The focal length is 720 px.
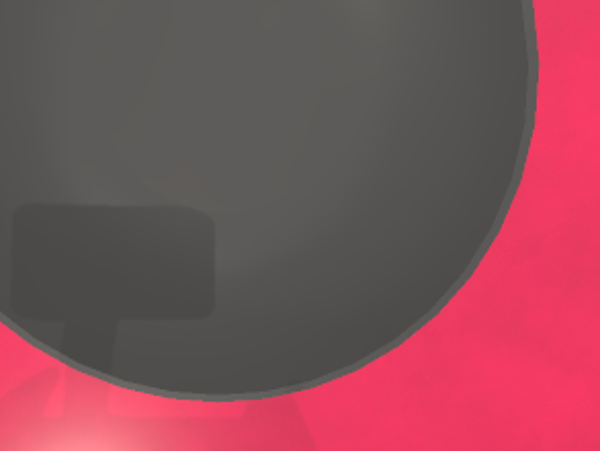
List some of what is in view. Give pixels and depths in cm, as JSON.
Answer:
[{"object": "bowl", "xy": [201, 93], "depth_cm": 24.9}]

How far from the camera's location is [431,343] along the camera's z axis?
0.29m

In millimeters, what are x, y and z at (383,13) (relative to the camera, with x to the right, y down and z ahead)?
(26, -65, 237)

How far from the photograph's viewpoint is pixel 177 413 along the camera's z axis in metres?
0.29

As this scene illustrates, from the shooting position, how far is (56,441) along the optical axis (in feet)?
0.98

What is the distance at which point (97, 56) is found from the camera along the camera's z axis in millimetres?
245

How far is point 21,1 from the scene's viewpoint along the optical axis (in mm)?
231

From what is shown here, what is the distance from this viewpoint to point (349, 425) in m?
0.30

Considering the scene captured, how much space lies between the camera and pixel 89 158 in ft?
0.83

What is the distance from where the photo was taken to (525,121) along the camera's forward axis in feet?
0.70
